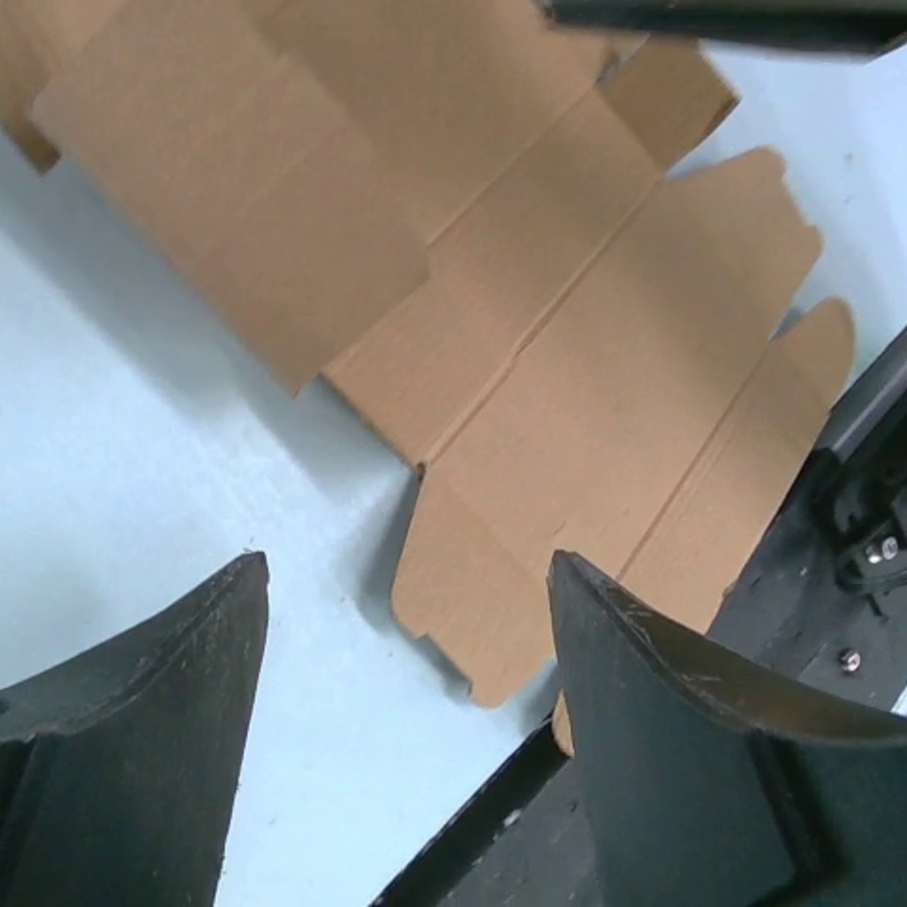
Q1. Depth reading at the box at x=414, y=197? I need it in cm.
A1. 25

